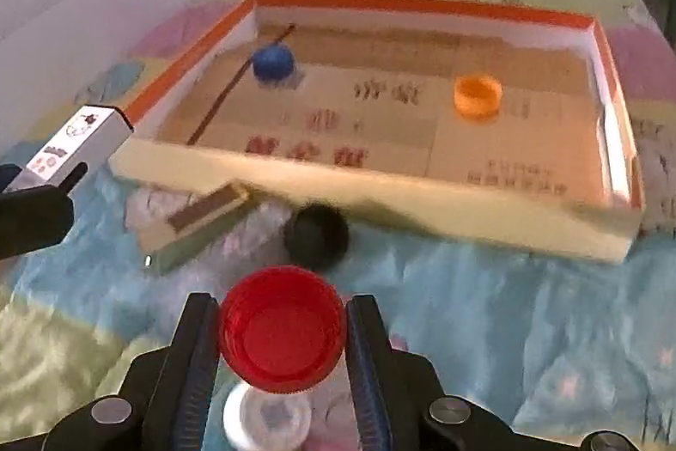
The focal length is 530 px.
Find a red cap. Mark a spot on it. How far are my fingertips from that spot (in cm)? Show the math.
Where the fingertips would meet: pixel (289, 317), depth ≈ 12.9 cm
Red cap: pixel (283, 318), depth ≈ 12.0 cm
Ahead = object depth - fingertip depth = 12.0 - 12.9 = -0.9 cm
Right of the fingertips ≈ -0.1 cm
Down from the fingertips ≈ -0.3 cm
Straight-line distance = √(ahead² + right² + down²) = √((-0.9)² + (-0.1)² + (-0.3)²) = 1.0 cm
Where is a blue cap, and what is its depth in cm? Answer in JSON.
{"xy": [274, 62], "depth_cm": 36.8}
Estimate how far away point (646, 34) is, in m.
0.390
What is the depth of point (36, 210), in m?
0.143
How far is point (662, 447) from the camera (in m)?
0.143
